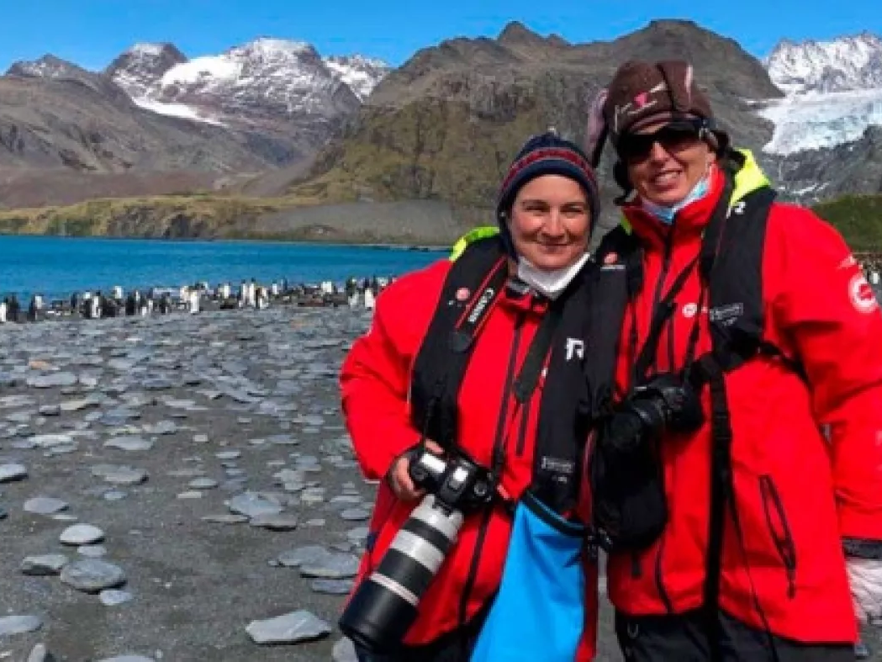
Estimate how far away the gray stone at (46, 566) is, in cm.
624.6
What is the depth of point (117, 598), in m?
5.88
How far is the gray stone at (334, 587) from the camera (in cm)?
640.6
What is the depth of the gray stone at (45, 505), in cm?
768.4
